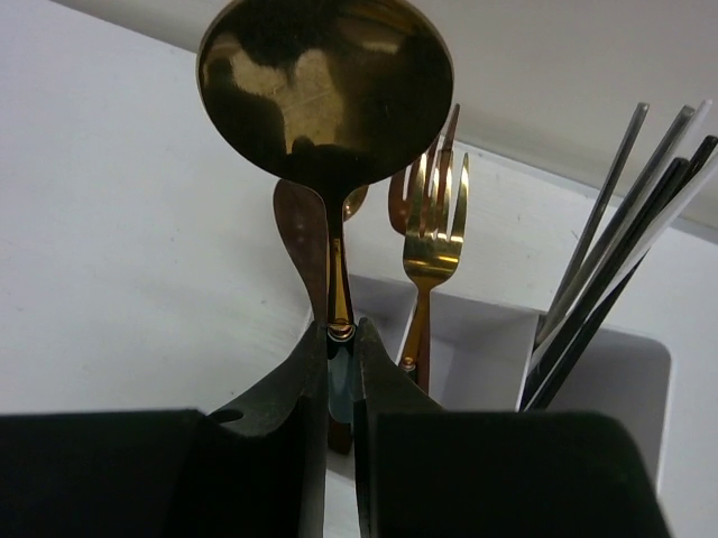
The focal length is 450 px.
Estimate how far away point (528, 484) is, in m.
0.03
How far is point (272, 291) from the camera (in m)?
0.30
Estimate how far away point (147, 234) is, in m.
0.30
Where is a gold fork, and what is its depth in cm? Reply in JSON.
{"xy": [432, 247], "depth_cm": 18.3}
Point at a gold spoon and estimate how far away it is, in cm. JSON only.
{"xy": [328, 90], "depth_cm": 10.7}
